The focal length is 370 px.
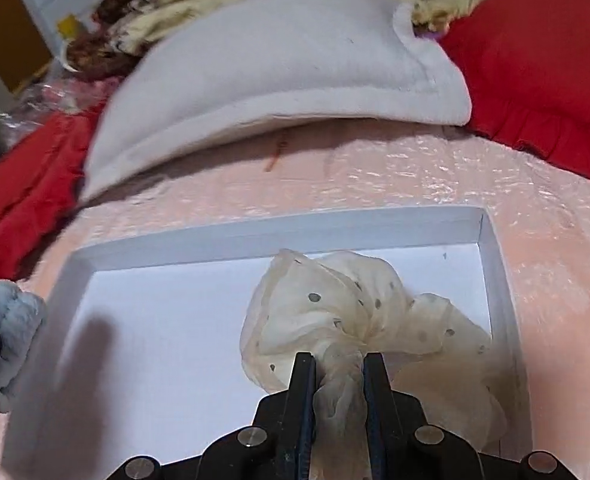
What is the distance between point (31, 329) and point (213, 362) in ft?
0.406

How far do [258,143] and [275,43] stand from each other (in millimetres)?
104

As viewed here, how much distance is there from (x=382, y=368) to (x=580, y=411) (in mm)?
125

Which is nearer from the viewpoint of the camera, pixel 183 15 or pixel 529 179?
pixel 529 179

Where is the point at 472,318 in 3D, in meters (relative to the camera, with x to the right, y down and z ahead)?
(0.097, 0.042, 0.181)

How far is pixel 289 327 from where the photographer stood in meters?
0.138

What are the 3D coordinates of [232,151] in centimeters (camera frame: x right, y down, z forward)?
(-6.3, -8.9, 36.0)

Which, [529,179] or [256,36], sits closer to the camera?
[529,179]

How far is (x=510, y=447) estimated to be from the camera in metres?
0.122

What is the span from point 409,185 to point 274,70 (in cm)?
14.2

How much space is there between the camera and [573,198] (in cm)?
20.7

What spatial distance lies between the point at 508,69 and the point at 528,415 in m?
0.280

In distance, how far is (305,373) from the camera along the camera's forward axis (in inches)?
4.04

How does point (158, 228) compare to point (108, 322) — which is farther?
point (158, 228)

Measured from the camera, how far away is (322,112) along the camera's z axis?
27.2 cm

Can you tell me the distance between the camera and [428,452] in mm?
66

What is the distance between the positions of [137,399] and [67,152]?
30.9 centimetres

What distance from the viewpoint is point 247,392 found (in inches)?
7.67

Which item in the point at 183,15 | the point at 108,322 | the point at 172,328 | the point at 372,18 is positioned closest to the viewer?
the point at 172,328

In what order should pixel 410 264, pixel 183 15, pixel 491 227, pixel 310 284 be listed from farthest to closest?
pixel 183 15, pixel 410 264, pixel 491 227, pixel 310 284

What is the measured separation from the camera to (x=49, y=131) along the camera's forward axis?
1.333 ft

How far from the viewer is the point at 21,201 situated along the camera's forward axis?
344 millimetres

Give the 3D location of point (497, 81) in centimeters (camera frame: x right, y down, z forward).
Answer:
(17.3, -14.4, 26.9)
